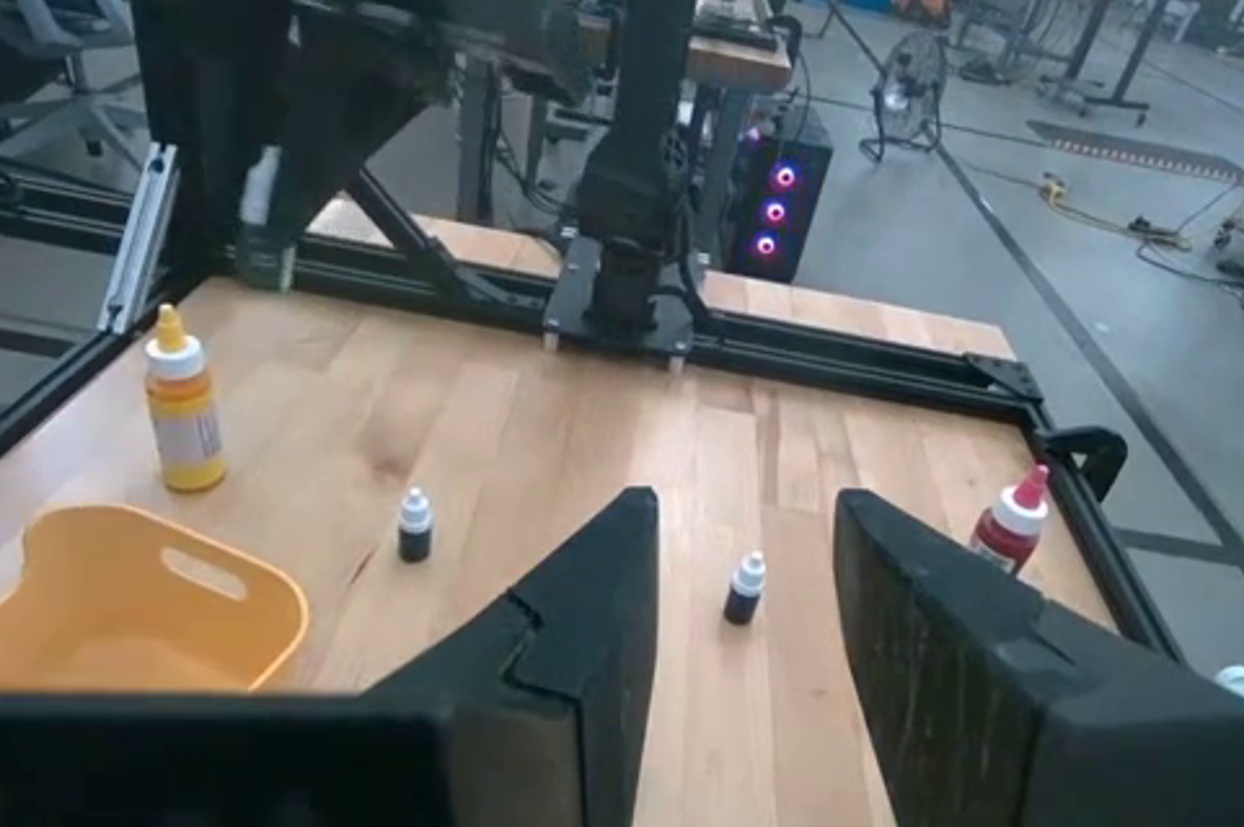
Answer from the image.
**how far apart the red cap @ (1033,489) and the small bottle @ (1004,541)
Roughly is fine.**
34 mm

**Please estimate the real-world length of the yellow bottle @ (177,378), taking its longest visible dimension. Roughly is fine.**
112 mm

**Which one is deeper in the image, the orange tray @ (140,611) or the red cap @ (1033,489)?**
the red cap

